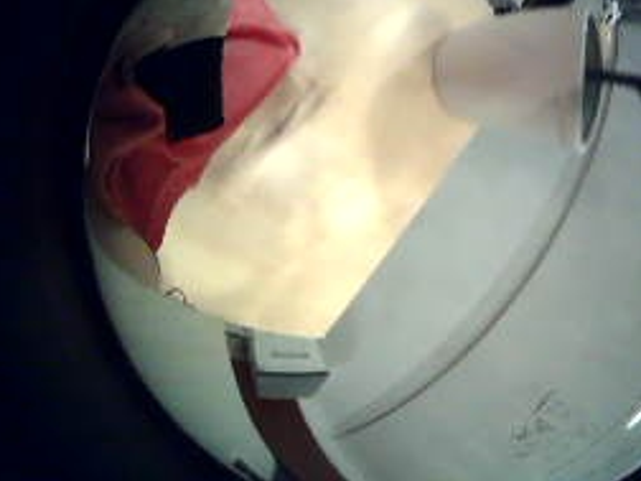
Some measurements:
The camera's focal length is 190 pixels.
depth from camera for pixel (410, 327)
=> 29.3 in or so.
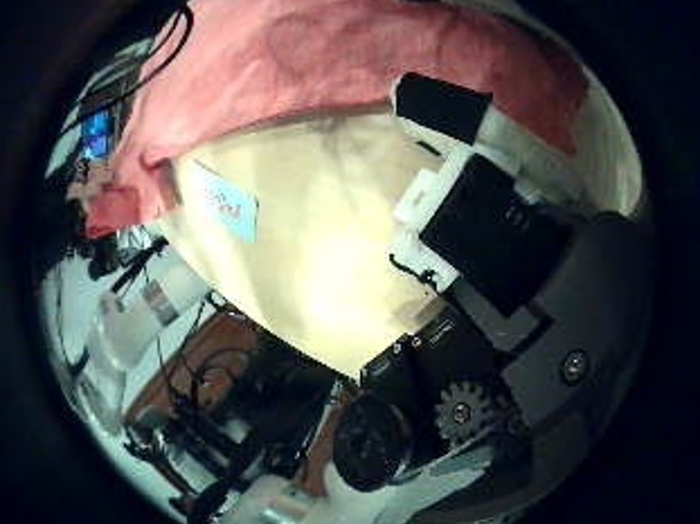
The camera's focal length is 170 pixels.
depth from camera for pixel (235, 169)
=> 3.3 in or so.
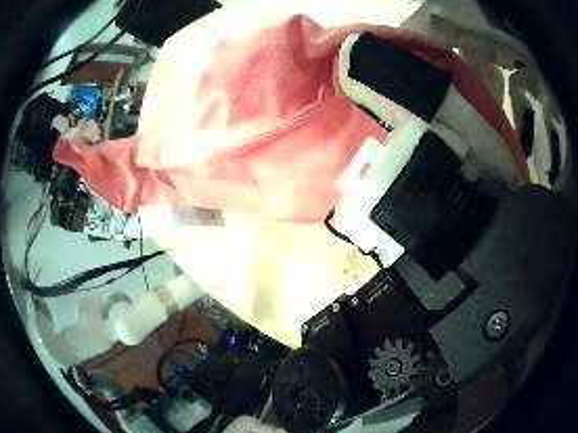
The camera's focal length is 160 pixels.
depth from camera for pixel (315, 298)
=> 9.8 in or so.
